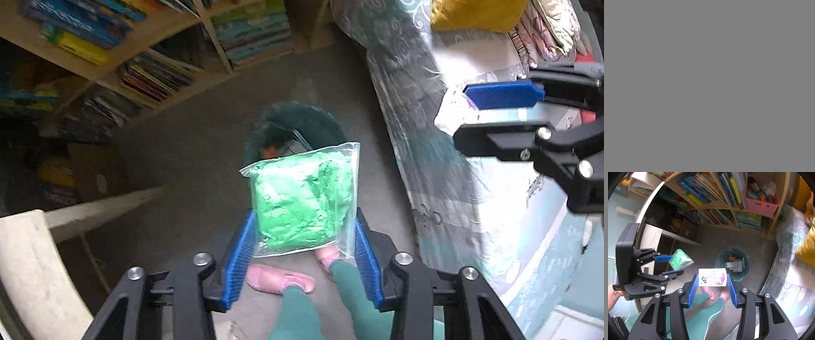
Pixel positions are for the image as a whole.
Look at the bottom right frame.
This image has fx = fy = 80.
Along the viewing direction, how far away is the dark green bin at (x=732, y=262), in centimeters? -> 69.4 centimeters
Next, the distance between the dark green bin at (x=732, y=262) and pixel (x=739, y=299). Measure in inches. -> 25.6 inches
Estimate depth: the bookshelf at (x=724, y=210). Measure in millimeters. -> 670 millimeters
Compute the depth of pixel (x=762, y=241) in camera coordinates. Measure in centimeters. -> 66.9 centimeters
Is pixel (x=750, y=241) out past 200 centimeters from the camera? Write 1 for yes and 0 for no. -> 0
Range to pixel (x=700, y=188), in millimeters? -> 372 millimeters
